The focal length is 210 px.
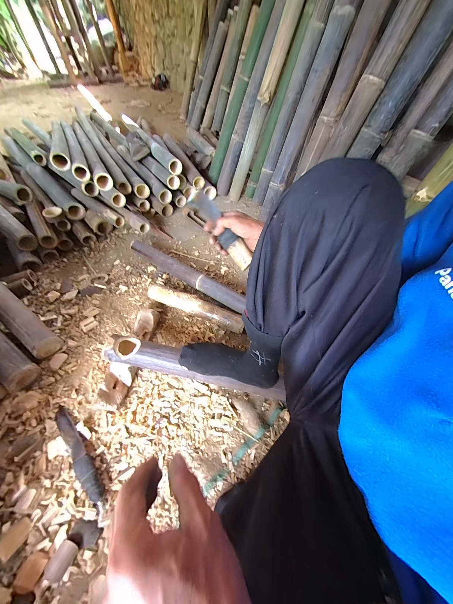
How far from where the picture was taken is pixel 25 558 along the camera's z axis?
1.321 ft

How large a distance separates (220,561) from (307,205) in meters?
0.282

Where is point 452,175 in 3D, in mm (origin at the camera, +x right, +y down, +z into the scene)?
(595, -334, 558)

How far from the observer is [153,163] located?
1.079 meters

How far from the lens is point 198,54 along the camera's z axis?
1552 mm

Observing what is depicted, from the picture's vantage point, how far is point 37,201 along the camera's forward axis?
3.061ft

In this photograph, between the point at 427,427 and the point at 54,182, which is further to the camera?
the point at 54,182

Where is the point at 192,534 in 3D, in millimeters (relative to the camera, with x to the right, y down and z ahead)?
(-25, 174, 158)

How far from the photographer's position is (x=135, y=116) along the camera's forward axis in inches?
76.87

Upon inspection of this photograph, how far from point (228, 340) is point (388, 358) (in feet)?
1.594

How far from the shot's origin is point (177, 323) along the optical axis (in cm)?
71.9

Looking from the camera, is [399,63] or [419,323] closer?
[419,323]

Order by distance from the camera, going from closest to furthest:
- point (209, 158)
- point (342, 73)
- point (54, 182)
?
1. point (342, 73)
2. point (54, 182)
3. point (209, 158)

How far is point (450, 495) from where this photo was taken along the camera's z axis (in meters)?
0.156

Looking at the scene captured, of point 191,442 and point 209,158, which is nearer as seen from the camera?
point 191,442

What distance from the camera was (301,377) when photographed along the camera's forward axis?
34.2 cm

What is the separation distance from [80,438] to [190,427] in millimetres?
266

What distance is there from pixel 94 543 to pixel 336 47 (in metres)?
1.411

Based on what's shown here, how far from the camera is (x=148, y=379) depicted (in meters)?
0.608

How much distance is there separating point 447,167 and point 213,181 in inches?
37.78

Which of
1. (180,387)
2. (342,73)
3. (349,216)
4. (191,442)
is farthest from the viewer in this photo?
(342,73)

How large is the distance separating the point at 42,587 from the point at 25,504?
141 millimetres

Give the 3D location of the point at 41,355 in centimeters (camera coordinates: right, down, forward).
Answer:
(-52.8, 15.2, 60.2)
